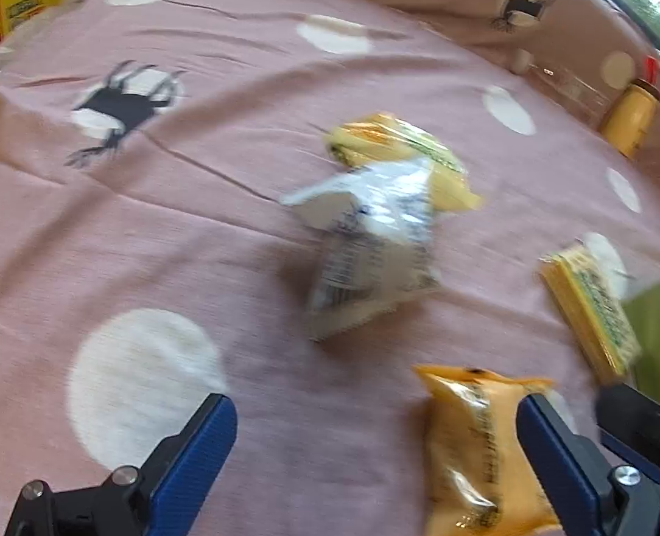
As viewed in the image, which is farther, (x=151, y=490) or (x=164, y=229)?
(x=164, y=229)

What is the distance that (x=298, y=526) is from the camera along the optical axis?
0.123 metres

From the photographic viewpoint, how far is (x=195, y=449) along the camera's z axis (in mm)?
86

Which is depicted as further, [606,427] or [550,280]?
[550,280]

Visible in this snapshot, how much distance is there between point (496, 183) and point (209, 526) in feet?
0.951

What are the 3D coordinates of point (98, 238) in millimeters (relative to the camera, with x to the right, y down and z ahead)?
(-113, -16, 156)

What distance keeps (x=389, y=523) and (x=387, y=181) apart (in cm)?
15.6

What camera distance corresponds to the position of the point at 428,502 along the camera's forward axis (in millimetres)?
141

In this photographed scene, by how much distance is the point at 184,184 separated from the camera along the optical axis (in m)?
0.186

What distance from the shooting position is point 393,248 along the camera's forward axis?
155 mm

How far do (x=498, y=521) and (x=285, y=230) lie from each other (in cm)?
17.0

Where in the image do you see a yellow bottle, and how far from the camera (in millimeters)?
(634,118), 420 millimeters

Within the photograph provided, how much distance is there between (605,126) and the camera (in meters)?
0.456

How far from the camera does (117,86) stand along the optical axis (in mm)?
199

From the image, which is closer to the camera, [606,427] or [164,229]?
[606,427]

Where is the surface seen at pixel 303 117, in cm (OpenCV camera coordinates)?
(-2.0, -10.1, 23.6)

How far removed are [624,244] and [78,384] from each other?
0.462 metres

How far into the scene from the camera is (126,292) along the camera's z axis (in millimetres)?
150
